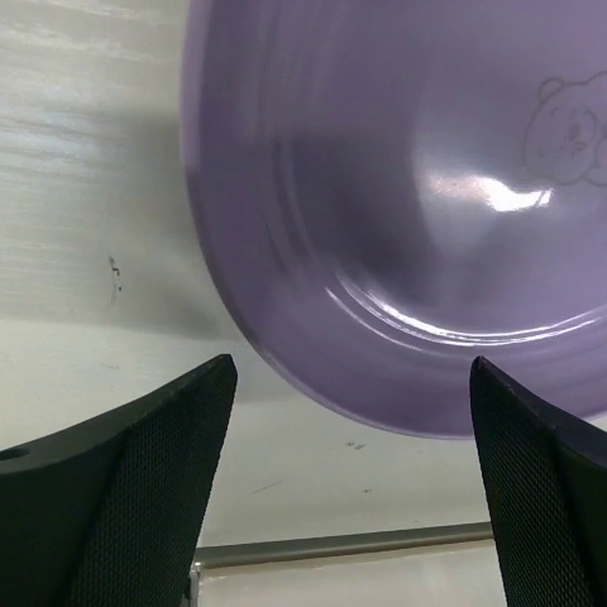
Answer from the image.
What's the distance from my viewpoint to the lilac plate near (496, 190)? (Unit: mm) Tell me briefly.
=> Seen from the camera, the lilac plate near (496, 190) lies at a depth of 137 millimeters.
